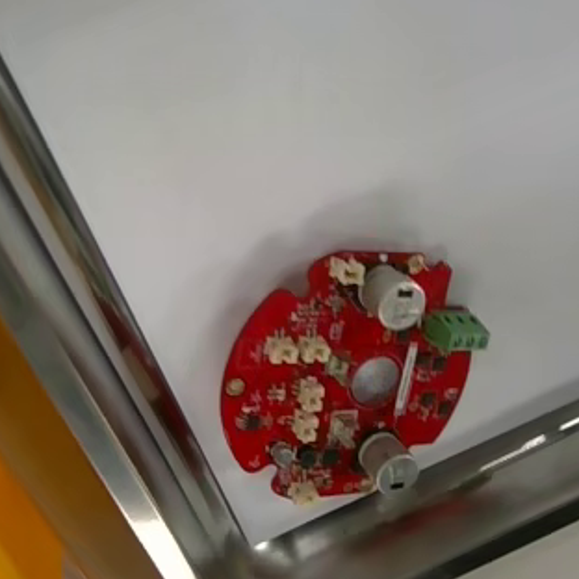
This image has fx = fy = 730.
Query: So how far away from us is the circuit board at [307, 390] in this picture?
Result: It's roughly 232 mm from the lens.
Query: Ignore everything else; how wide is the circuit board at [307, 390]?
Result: Best guess: 89 mm.
